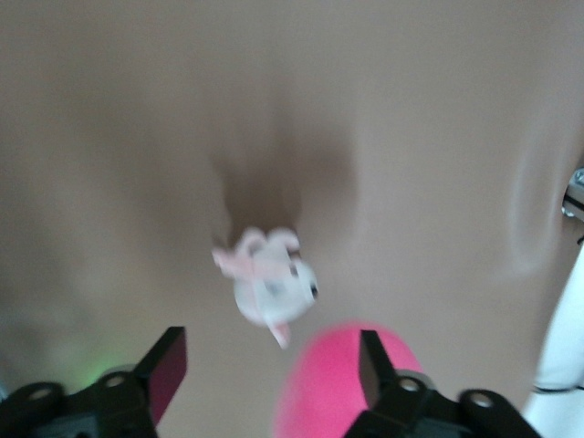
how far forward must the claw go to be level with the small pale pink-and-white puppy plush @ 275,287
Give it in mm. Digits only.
363
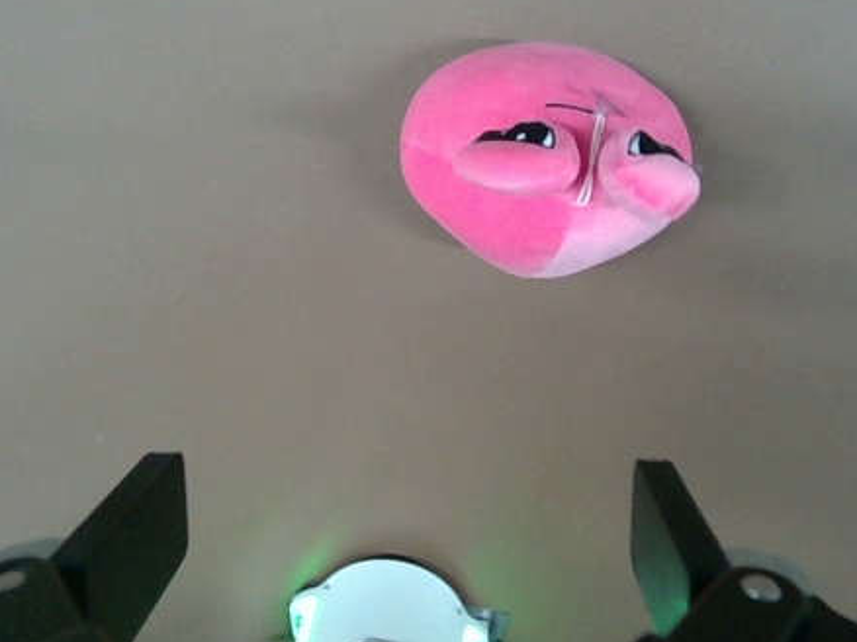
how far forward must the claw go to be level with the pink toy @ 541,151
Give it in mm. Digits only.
209
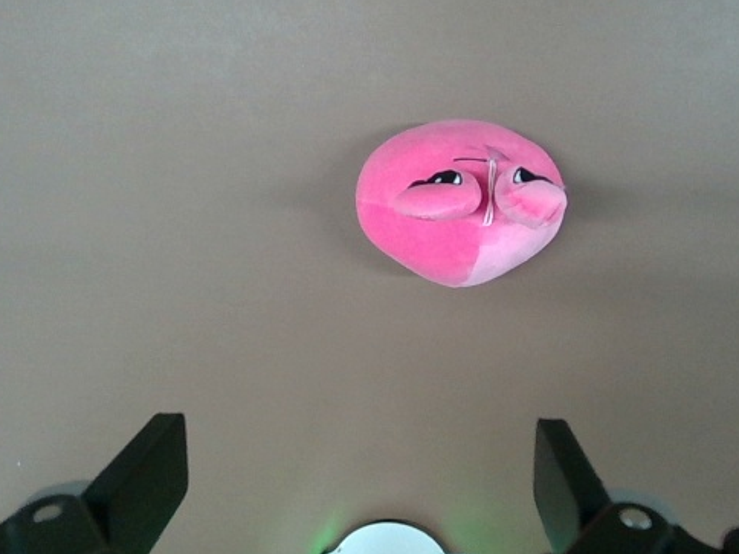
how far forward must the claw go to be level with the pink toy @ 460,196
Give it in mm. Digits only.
253
